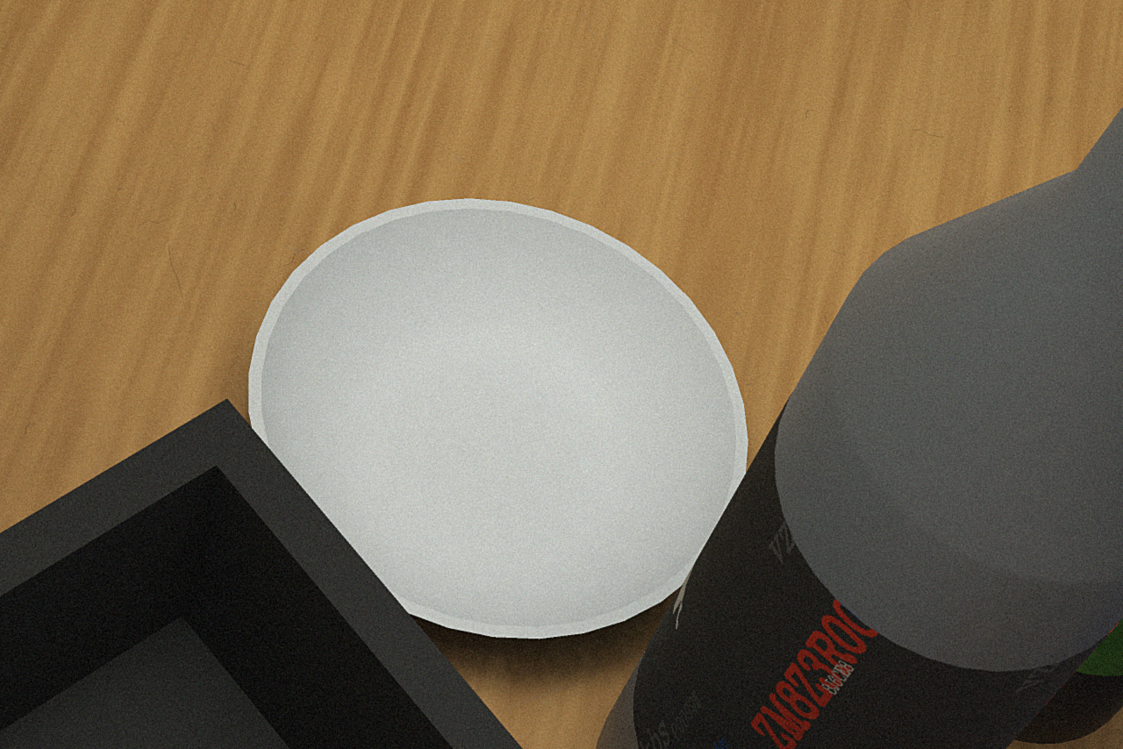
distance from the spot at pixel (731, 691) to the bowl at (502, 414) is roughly 15 cm
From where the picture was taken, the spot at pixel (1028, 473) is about 45 cm away.
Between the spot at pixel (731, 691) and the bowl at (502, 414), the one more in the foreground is the spot at pixel (731, 691).
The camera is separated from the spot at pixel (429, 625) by 64 cm.
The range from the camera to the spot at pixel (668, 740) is 57 cm.
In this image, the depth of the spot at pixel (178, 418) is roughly 65 cm.
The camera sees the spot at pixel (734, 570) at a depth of 52 cm.
